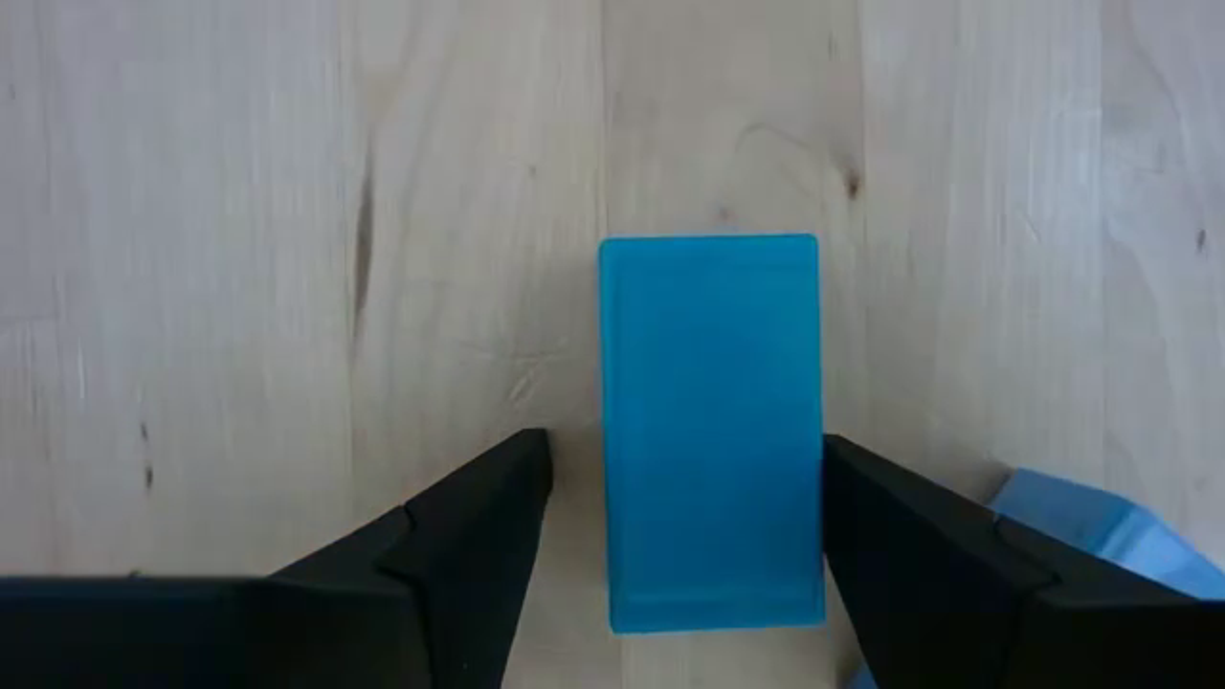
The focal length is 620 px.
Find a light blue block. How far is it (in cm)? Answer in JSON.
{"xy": [709, 297], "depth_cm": 8.9}
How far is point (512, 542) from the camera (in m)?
0.085
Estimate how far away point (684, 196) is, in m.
0.107
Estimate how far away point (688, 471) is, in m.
0.090
